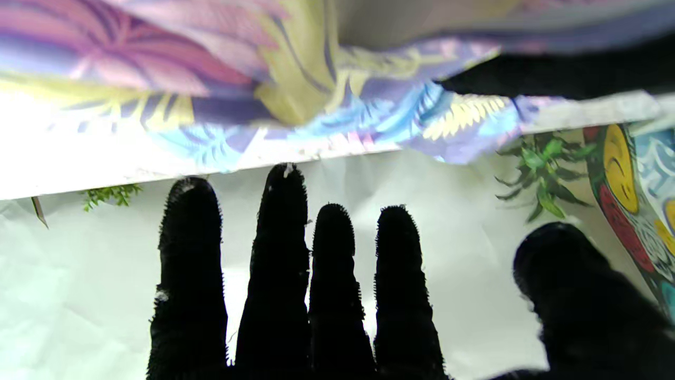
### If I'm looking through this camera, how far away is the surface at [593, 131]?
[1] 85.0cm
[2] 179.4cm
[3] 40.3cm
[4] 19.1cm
[1] 85.0cm

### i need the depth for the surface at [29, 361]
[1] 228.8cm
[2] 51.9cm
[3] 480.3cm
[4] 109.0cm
[2] 51.9cm

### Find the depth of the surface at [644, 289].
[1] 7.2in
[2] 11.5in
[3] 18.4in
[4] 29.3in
[4] 29.3in

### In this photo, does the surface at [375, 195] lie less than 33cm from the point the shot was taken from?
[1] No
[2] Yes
[1] No

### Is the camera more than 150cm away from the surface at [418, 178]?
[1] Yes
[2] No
[2] No

